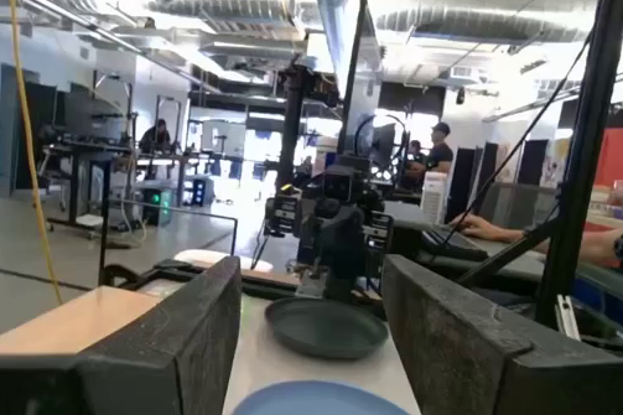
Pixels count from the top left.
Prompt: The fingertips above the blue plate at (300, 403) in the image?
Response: yes

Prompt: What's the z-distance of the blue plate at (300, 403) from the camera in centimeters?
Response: 43.1

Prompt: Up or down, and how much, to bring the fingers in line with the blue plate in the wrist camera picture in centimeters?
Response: down by 28.9

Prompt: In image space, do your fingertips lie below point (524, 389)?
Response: no

